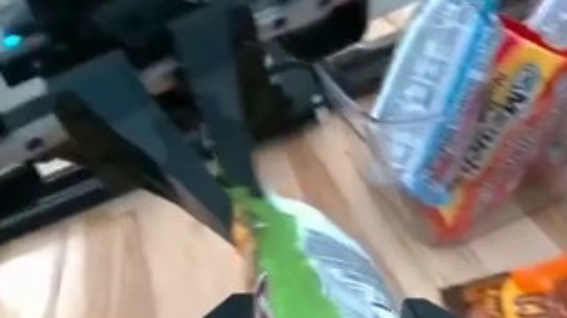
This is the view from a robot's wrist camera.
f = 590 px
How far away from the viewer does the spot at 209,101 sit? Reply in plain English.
8 in, roughly.

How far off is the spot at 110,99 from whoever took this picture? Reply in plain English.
Looks like 8 in.

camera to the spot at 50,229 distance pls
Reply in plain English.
It's 23 in away.

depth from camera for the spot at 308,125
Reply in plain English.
About 23 in from the camera.

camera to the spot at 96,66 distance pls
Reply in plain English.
About 8 in from the camera.

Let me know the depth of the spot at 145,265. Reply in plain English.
The depth is 19 in.

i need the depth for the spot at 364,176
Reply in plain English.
Somewhere near 19 in.

